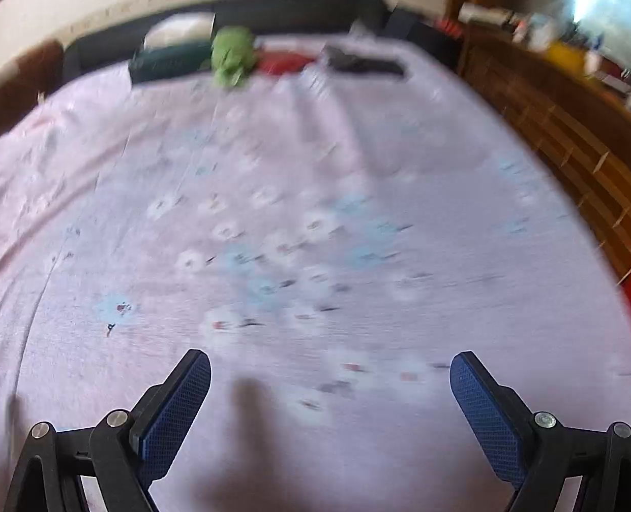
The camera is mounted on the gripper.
Seen from the camera, point x=433, y=56 lies at a depth of forty-one inches.
As the crow flies, point x=157, y=42 to point x=466, y=511 is twenty-five inches.
Point x=347, y=399 has a depth from the camera of five inches.
Measured from the camera, point x=157, y=42 sits behind point x=198, y=485 by eleven inches.
The image puts point x=303, y=58 at a depth of sixteen inches.
